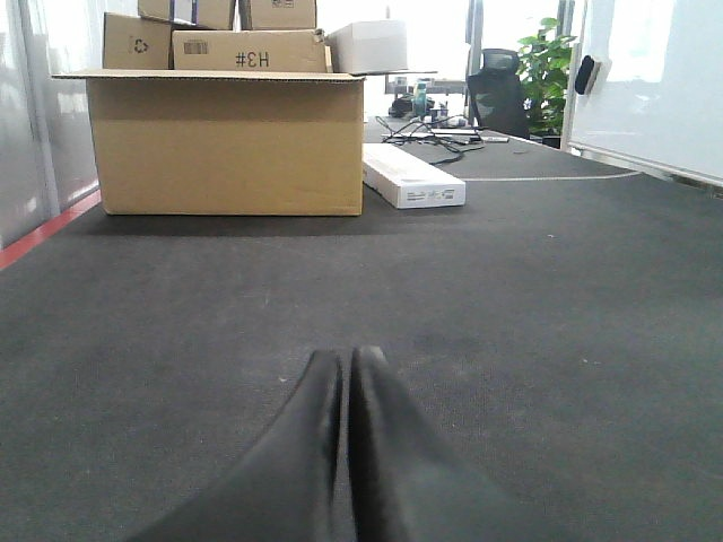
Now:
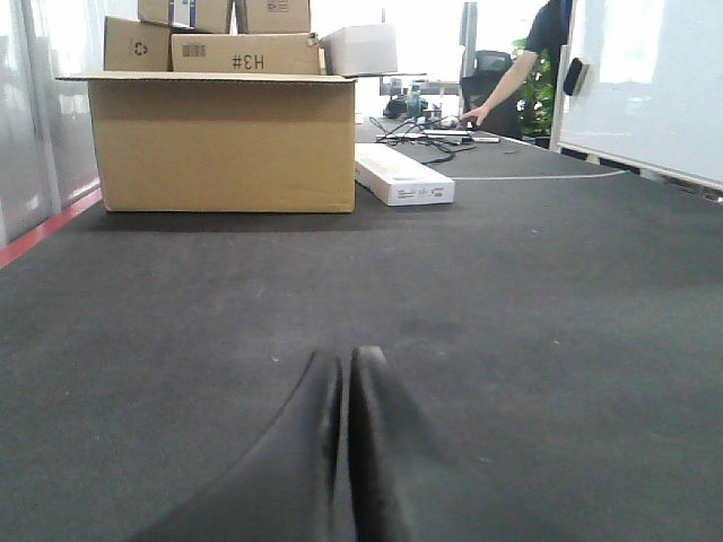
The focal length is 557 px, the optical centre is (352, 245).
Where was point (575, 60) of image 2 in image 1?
[587, 58]
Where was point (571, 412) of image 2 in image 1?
[606, 442]
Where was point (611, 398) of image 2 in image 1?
[648, 424]
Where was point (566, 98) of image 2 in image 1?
[577, 97]
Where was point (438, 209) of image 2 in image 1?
[449, 212]
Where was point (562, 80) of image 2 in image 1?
[573, 78]
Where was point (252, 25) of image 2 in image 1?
[256, 21]
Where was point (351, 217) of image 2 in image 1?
[359, 220]
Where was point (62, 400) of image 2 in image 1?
[52, 425]
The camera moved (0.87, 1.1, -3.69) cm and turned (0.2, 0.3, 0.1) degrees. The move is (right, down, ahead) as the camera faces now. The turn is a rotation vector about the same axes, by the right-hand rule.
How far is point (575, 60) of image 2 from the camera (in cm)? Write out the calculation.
Same point in image 1: (587, 58)
Lens distortion: small
With the camera's turn undone = (587, 58) rotated by (-0.2, -0.3, -0.1) degrees = (583, 60)
Shift in x = 583 - 575 = 8 px, too small to triangulate
Estimated depth ≈ 174.5 cm
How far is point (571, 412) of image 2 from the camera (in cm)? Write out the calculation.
Same point in image 1: (606, 442)
Lens distortion: small
With the camera's turn undone = (606, 442) rotated by (-0.2, -0.3, -0.1) degrees = (603, 443)
Shift in x = 603 - 571 = 32 px
Pixels from centre = 603 - 352 = 251 px
Depth = (focal length * move right - pixels from centre * move ahead) / shift = (557 * 0.87 - 251 * (-3.69)) / 32 = (484.59 - (-926.19)) / 32 = 1410.78 / 32 = 44.1 cm
